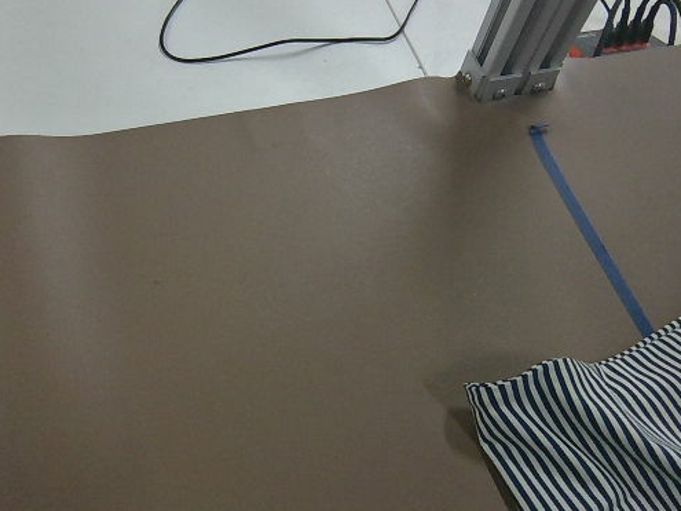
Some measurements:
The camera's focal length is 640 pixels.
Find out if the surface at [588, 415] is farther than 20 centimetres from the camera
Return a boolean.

true

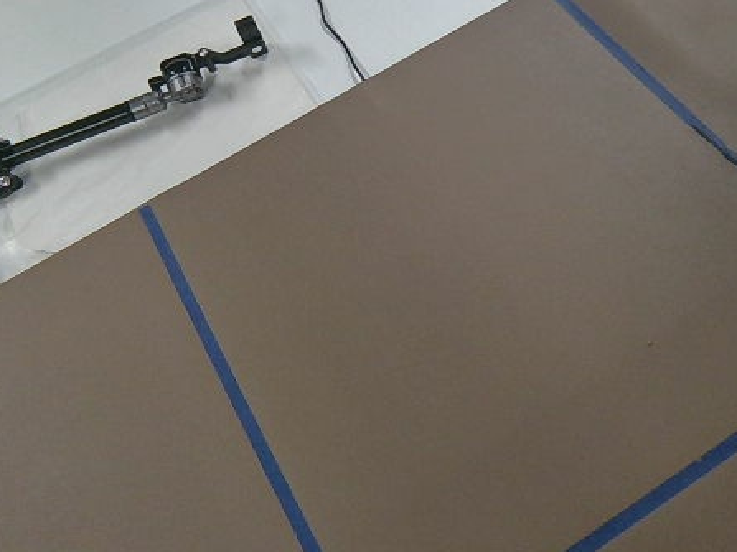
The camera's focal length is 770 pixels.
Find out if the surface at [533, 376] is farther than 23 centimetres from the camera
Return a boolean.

true

